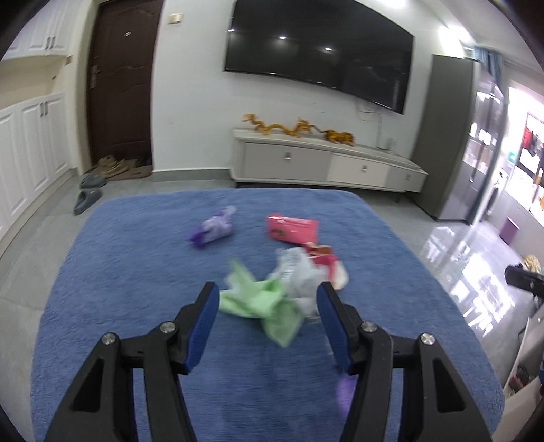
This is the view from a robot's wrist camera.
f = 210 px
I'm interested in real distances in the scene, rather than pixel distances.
Prompt: need distance the spot at pixel x=175, y=345 to the spot at pixel x=261, y=120
Response: 1538 millimeters

Prompt: Is the spot at pixel x=157, y=334 or the spot at pixel x=393, y=181 the nearer one?
Response: The spot at pixel x=157, y=334

Prompt: How far is the spot at pixel x=438, y=142 from me, looking through this camera?
Response: 1496 millimeters

Prompt: So which is further, the spot at pixel x=261, y=120 or the spot at pixel x=175, y=345?
Response: The spot at pixel x=261, y=120

Prompt: I need to know which of the spot at pixel x=352, y=313 and the spot at pixel x=274, y=216 is farther from the camera.
Response: The spot at pixel x=274, y=216

